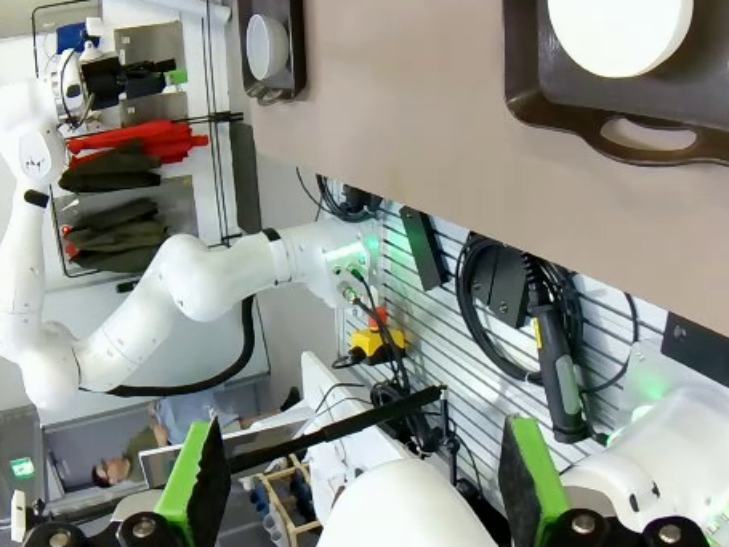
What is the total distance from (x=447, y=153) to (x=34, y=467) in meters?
4.244

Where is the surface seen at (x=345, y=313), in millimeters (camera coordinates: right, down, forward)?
(-39, 82, 1184)

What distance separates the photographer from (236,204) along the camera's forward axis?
4.376 metres

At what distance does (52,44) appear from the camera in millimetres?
3630

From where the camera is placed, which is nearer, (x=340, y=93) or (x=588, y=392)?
(x=588, y=392)

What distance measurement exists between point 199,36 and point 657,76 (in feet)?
13.892

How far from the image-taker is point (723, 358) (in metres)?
0.493

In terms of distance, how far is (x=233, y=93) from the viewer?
4.171 m

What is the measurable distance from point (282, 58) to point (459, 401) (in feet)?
2.181

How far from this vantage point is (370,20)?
0.698 metres

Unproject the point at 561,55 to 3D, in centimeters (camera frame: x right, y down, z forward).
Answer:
(16.5, -18.2, 44.5)

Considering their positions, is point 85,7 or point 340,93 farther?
point 85,7

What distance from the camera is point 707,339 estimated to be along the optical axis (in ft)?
1.669

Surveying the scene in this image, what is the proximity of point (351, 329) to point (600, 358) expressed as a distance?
0.615m

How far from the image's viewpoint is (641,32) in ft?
1.019

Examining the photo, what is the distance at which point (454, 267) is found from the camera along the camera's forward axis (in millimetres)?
918

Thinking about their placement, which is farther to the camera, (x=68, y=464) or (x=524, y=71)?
(x=68, y=464)

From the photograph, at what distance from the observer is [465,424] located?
0.958 m

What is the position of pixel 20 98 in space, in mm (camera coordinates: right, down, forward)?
(-532, -272, 763)

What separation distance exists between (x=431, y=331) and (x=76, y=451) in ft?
14.559

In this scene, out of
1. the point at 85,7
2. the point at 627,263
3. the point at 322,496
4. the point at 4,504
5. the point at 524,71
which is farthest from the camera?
the point at 85,7

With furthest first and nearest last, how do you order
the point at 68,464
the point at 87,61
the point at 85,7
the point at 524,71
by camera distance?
the point at 68,464, the point at 85,7, the point at 87,61, the point at 524,71

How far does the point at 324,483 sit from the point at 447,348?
70.3cm
